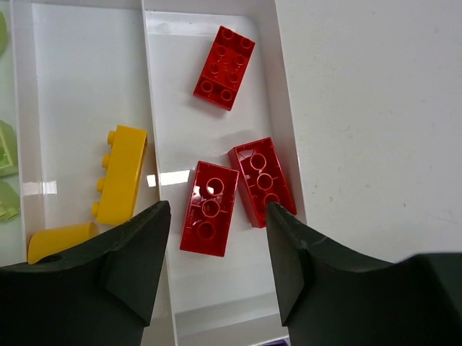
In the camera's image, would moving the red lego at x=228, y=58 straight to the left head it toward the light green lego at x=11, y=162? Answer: yes
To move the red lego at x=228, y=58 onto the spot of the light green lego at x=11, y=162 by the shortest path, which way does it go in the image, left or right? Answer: left
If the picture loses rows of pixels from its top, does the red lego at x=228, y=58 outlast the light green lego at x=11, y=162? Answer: no
